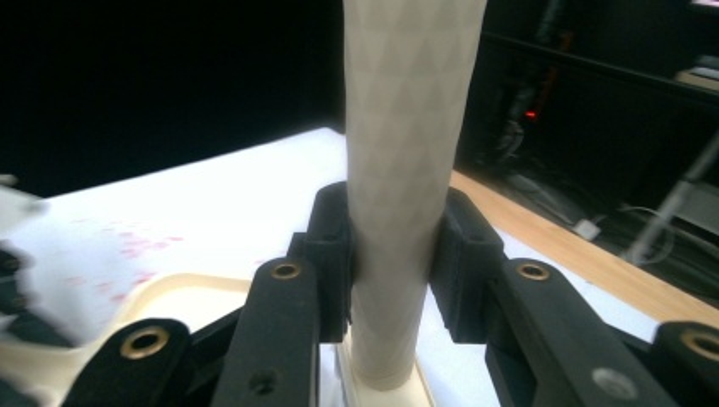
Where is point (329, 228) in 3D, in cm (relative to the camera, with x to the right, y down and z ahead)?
(-0.6, 0.6, 8.2)

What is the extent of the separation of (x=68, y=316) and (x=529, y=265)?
1.011ft

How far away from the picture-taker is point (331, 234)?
0.079 metres

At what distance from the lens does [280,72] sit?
1.202m

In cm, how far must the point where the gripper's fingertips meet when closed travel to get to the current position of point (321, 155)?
39.2

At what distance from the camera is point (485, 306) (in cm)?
7.8

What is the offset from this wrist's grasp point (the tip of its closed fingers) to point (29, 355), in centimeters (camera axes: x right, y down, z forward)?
(-20.0, 8.2, 10.1)

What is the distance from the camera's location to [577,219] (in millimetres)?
1588

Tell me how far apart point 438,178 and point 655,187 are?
1.669 meters

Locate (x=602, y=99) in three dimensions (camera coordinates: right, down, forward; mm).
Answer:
(981, -418, 1472)

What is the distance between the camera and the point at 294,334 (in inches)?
2.18

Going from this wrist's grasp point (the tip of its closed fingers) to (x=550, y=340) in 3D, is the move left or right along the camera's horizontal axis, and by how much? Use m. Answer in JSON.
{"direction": "right", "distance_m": 0.019}

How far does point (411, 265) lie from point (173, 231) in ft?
1.017

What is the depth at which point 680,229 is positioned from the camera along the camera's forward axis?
1.345 meters

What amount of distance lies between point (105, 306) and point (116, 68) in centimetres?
70.4

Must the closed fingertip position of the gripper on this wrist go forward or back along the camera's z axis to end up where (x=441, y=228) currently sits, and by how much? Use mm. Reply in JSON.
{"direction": "back", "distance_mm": 25}

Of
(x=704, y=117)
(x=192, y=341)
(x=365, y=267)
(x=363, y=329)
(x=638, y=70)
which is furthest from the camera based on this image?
(x=704, y=117)

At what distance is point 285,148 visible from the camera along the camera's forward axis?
1.632 ft

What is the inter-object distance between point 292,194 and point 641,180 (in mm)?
1509

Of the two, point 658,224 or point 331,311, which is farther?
point 658,224

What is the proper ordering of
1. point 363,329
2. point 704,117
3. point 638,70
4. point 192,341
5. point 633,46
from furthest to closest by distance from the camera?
point 633,46
point 704,117
point 638,70
point 363,329
point 192,341

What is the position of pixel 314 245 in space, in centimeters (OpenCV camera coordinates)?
(-0.9, 0.9, 7.7)

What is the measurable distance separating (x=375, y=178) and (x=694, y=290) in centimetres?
177.6

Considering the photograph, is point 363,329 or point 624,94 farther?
point 624,94

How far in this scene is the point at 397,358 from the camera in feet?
0.413

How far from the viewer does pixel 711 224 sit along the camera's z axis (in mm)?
1244

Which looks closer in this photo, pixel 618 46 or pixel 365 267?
pixel 365 267
